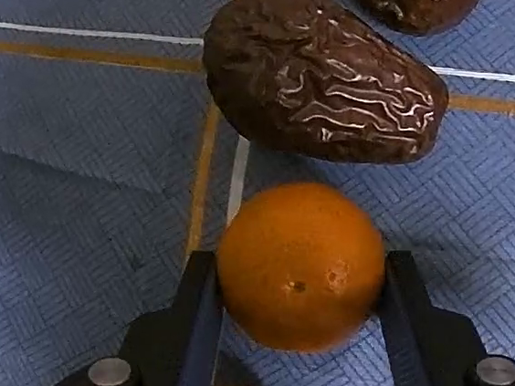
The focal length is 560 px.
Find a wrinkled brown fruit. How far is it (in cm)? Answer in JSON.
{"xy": [299, 75], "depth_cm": 11.5}
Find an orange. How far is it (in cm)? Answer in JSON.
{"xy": [299, 255], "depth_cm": 10.5}
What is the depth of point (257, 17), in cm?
11.8
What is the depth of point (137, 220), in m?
0.14
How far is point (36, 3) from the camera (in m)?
0.17
